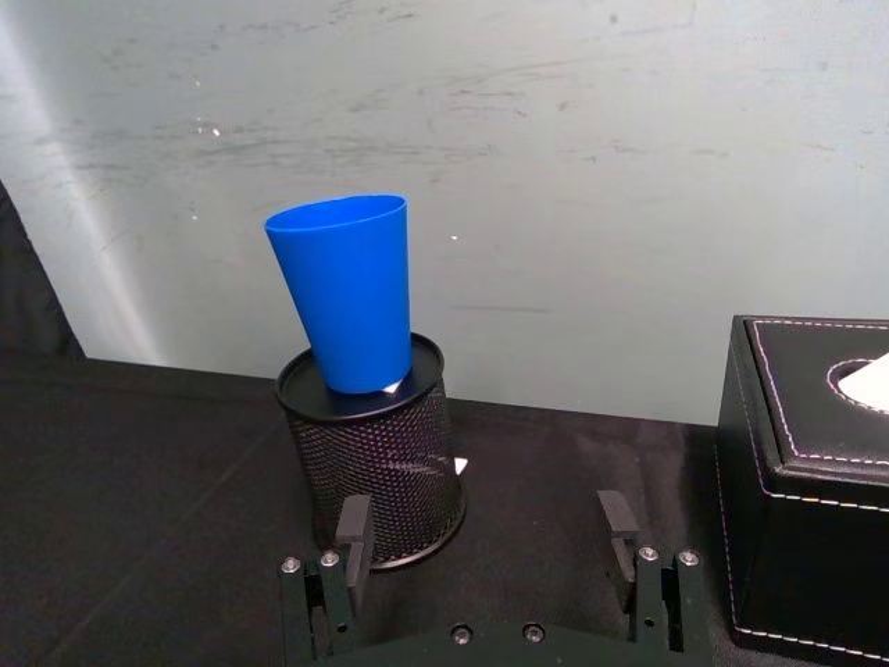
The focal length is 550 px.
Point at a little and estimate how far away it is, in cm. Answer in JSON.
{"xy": [349, 293], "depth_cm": 22.7}
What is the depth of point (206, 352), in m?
0.936
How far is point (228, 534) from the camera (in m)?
0.316
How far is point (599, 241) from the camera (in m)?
0.591
